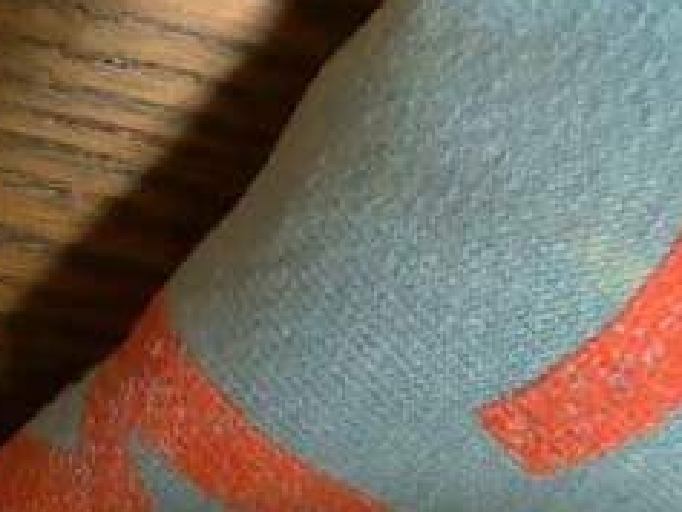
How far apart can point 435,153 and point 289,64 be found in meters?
0.018

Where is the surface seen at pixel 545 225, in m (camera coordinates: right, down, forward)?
(0.017, -0.002, 0.082)

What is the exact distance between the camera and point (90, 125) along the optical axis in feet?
0.274

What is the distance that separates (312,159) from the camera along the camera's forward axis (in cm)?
8.0

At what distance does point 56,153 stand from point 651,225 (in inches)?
2.06

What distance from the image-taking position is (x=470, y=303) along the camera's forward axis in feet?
0.267

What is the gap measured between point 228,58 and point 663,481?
56mm

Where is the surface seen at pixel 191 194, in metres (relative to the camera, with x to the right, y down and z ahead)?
(-0.014, -0.006, 0.089)

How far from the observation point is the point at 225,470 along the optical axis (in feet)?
0.272

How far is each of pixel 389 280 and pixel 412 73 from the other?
17 millimetres

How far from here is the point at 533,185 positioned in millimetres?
81

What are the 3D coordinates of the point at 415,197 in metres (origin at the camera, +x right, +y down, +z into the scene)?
(0.006, -0.005, 0.079)

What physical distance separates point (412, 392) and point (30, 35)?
4.5 centimetres

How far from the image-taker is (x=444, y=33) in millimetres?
78

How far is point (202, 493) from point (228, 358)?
0.044 ft

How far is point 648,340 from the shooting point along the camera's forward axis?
0.085 metres

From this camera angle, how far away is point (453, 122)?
79 millimetres

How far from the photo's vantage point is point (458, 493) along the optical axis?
0.284ft
